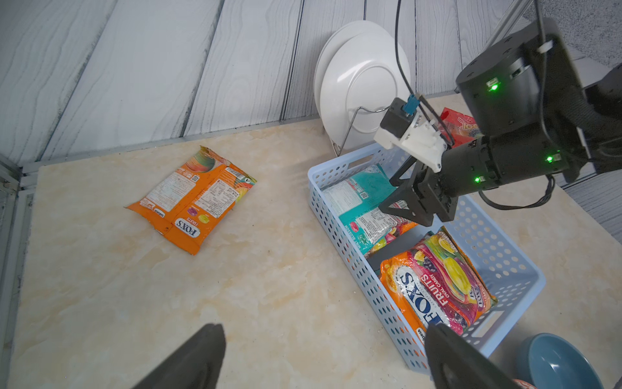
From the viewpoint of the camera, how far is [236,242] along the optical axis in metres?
0.364

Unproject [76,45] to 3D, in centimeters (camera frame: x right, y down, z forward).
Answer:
(-34.4, -21.3, 31.0)

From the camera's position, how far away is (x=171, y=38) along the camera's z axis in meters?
0.344

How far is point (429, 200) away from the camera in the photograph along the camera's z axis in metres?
0.266

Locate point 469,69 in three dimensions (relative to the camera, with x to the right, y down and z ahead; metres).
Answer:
(0.132, -0.112, 0.190)

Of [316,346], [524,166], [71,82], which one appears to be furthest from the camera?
[71,82]

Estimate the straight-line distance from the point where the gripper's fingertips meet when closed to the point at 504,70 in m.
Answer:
0.216

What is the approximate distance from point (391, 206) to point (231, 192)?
274 mm

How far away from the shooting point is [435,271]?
1.061 feet

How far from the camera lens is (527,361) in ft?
1.028

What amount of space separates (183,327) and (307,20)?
516 millimetres

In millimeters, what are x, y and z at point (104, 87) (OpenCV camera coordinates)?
(-349, -180, 354)

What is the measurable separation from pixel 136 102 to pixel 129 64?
60mm

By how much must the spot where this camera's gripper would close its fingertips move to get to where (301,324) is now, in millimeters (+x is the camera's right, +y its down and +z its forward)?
(-25, 115, 227)

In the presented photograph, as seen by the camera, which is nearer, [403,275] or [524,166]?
[524,166]

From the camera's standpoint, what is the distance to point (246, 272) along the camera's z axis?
0.344 meters

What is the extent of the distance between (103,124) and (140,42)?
0.531 feet

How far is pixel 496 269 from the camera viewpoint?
0.389m

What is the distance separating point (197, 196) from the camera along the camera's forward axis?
0.372 meters

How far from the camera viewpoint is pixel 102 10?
0.972 feet

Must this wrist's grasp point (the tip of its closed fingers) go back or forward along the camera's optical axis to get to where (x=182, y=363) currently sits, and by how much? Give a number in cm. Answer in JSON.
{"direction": "back", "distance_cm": 2.6}

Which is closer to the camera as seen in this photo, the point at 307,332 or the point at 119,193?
the point at 307,332

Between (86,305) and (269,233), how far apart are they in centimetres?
25.6

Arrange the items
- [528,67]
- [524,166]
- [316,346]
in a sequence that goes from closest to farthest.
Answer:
[528,67], [524,166], [316,346]

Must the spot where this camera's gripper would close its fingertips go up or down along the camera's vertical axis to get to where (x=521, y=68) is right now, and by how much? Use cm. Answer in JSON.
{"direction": "up", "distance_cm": 14.7}

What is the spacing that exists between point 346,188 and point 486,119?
9.12 inches

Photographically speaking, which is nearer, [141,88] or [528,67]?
[528,67]
